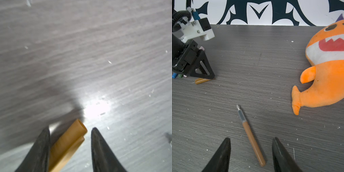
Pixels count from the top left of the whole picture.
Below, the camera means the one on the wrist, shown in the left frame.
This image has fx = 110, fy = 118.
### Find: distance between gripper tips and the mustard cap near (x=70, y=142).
The fingertips are 6 millimeters from the mustard cap near (x=70, y=142).

